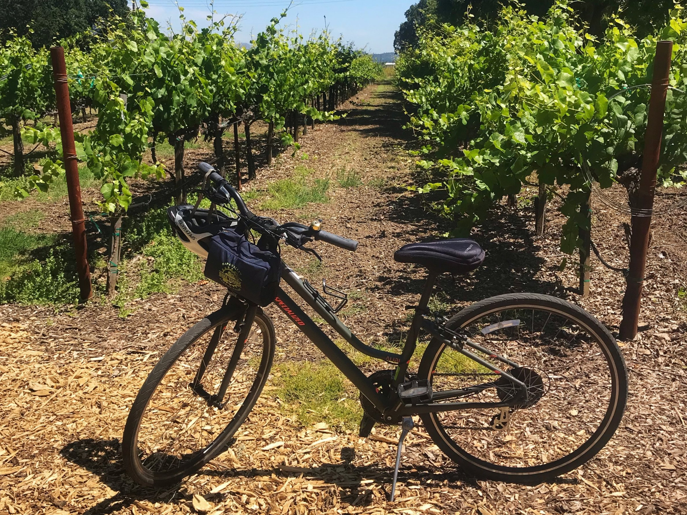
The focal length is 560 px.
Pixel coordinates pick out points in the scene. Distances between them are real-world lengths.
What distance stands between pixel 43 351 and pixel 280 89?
7.28m

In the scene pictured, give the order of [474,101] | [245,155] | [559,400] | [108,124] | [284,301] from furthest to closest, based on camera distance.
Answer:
1. [245,155]
2. [474,101]
3. [108,124]
4. [559,400]
5. [284,301]

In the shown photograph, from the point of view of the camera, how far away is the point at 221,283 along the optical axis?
7.61 feet

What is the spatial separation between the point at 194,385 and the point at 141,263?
3214 millimetres

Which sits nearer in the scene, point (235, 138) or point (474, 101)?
point (474, 101)

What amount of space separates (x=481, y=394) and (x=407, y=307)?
1.61 m

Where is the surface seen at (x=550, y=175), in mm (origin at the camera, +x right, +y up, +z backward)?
(1432, 571, -3858)

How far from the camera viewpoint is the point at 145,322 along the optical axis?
170 inches

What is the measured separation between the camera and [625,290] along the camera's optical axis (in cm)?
456

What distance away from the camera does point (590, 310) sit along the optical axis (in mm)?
4333

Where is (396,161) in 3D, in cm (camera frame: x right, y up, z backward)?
(111, 200, -1160)

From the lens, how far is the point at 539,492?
8.36 feet

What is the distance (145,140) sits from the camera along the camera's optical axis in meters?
4.91

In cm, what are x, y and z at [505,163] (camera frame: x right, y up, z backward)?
(116, 67, -400)

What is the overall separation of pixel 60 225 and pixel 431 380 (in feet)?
20.4

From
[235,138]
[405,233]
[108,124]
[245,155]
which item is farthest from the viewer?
[245,155]

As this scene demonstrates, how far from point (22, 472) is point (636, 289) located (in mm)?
3687

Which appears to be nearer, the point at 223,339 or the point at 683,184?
the point at 223,339

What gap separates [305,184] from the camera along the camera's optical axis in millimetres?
9344

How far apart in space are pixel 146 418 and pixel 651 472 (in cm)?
238

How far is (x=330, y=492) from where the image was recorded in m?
2.58

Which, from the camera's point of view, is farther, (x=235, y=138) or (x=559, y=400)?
(x=235, y=138)

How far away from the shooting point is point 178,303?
470cm
